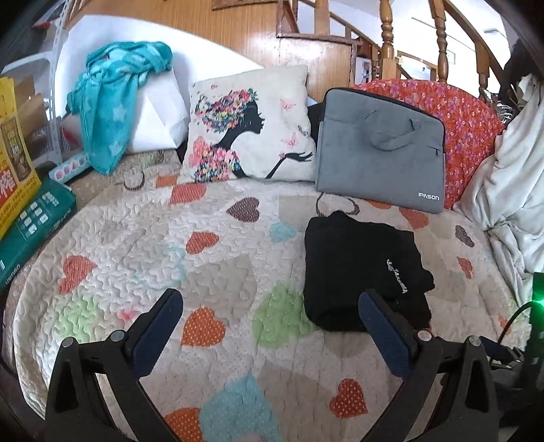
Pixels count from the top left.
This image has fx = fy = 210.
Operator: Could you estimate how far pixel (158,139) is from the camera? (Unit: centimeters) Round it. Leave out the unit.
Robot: 56
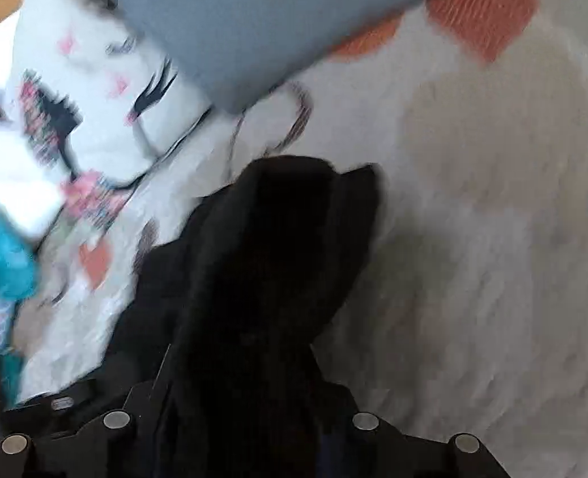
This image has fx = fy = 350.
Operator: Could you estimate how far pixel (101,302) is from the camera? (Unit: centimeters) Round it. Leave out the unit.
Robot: 42
